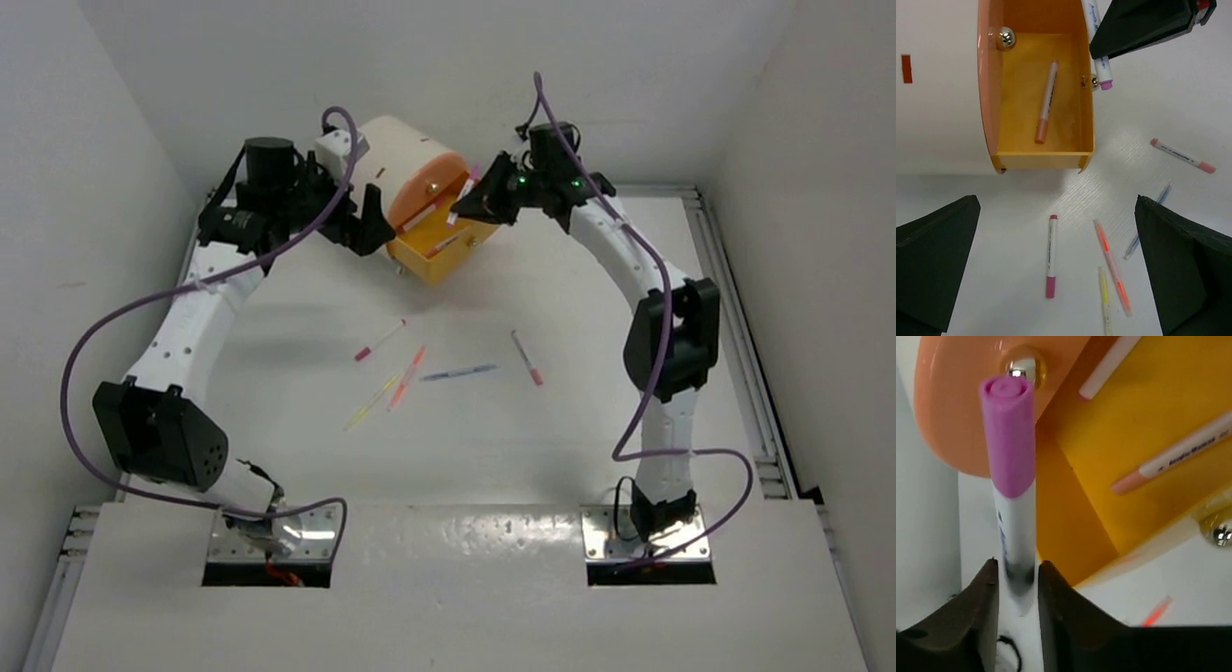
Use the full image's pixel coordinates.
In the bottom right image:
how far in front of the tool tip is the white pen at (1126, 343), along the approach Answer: Around 6.2in forward.
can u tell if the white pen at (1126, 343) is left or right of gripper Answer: That's right.
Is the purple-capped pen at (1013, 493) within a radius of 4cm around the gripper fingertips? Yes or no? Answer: no
